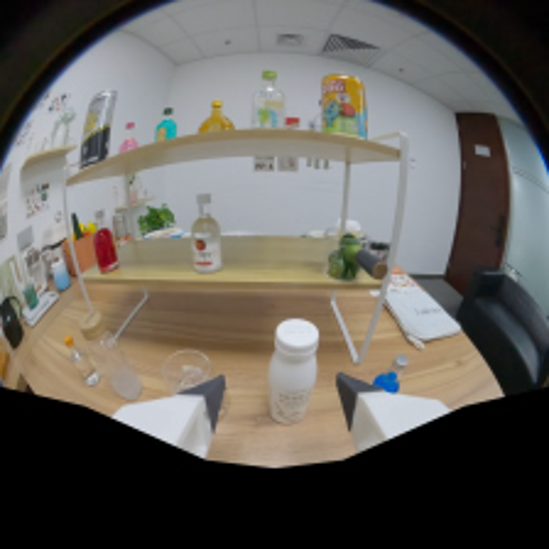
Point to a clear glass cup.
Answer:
(185, 368)

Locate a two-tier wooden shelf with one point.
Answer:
(246, 150)

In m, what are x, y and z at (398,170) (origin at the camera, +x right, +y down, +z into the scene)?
(1.317, -1.128, 1.792)

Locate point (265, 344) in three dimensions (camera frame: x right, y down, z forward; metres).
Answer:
(-0.016, 0.124, 0.376)

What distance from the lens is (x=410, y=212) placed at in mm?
1992

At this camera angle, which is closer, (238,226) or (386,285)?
(386,285)

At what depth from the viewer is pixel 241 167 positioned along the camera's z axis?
71.66 inches

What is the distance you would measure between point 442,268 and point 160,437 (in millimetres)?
3305

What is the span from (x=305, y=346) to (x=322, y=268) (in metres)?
0.143

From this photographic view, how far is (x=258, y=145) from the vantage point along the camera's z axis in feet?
0.749

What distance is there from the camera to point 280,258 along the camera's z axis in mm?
320

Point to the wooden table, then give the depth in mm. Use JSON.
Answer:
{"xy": [246, 322], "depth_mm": 432}

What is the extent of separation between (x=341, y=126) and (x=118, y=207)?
1.551m

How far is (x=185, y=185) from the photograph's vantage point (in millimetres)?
1866

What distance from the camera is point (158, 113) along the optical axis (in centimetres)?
134.2

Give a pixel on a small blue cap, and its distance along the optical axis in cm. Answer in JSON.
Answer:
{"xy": [390, 378], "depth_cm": 22.3}

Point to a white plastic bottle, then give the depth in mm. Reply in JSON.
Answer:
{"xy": [292, 371], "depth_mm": 175}

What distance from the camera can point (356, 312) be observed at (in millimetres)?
467

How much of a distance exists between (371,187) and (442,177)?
1119 millimetres

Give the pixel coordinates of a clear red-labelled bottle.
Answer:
(207, 238)

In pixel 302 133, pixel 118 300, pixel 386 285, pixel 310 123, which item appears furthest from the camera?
pixel 310 123

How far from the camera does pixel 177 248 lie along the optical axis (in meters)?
0.357

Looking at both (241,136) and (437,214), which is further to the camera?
(437,214)
